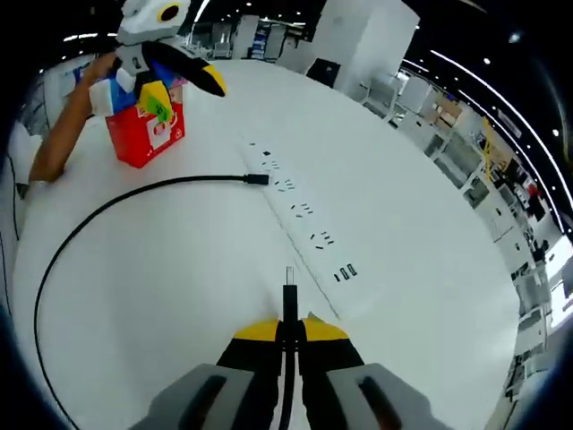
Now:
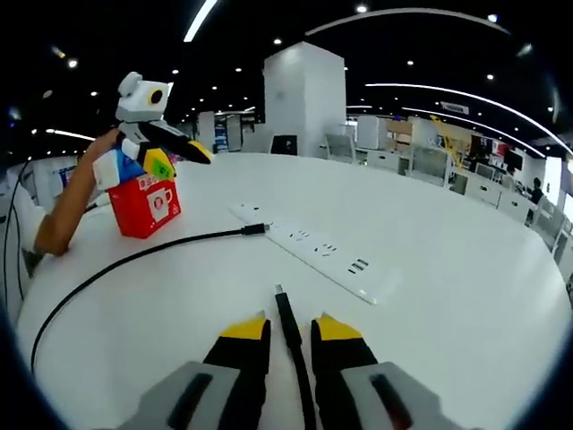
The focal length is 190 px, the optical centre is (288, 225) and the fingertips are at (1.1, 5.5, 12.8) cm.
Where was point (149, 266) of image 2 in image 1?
[144, 208]
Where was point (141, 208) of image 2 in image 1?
[138, 136]
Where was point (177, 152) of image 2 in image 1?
[188, 76]
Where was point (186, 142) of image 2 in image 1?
[201, 68]
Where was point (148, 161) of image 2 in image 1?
[143, 98]
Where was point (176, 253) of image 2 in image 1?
[171, 197]
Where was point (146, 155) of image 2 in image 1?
[141, 90]
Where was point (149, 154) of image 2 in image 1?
[145, 90]
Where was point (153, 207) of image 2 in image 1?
[152, 133]
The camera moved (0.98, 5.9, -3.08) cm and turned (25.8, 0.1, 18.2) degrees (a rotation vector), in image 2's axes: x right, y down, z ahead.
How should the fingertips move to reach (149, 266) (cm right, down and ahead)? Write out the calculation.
Match in image 1: (144, 208)
Lens distortion: large, but it mostly cancels out here
Without the rotation = (144, 208) rotated by (-25.8, -0.1, -18.2) degrees = (142, 350)
Shift in y = 350 - 266 = 84 px
Pixels from centre = 350 - 225 = 125 px
Depth = (focal length * move down - pixels from centre * move ahead) / shift = (190 * 5.9 - 125 * (-3.08)) / 84 = (1121 - (-385)) / 84 = 1506 / 84 = 17.9 cm
Right of the camera ≈ -16.6 cm
Down from the camera ≈ 4.9 cm
Offset = (right, down, depth) - fingertips = (-16.6, 4.9, 17.9) - (1.1, 5.5, 12.8) = (-17.7, -0.6, 5.1) cm
Between the fingers? no
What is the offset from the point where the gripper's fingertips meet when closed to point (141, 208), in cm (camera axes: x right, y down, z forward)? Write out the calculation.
Match in image 1: (138, 136)
Lens distortion: too large to triangulate
Estimated depth ≈ 21.8 cm
Right of the camera ≈ -22.0 cm
Down from the camera ≈ -2.6 cm
Offset = (right, down, depth) - fingertips = (-22.0, -2.6, 21.8) - (1.1, 5.5, 12.8) = (-23.1, -8.1, 9.0) cm
Between the fingers? no
